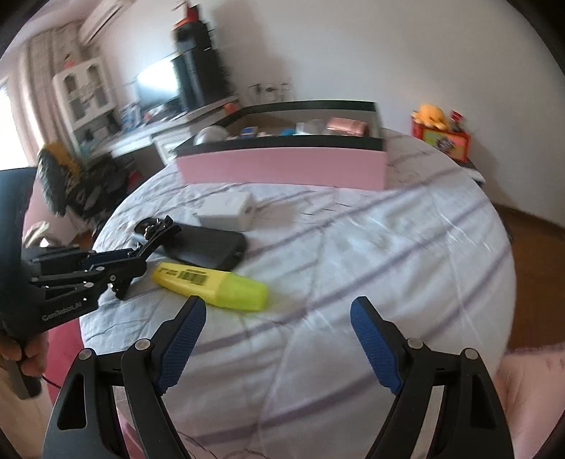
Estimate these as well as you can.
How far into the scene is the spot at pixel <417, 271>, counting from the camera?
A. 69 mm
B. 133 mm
B
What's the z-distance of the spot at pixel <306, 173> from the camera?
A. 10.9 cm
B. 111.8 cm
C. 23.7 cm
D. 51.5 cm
C
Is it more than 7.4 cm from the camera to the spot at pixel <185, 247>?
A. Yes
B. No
A
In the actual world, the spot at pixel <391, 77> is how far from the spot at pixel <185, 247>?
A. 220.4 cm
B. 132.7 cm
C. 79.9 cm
B
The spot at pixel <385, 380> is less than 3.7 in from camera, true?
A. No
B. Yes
B
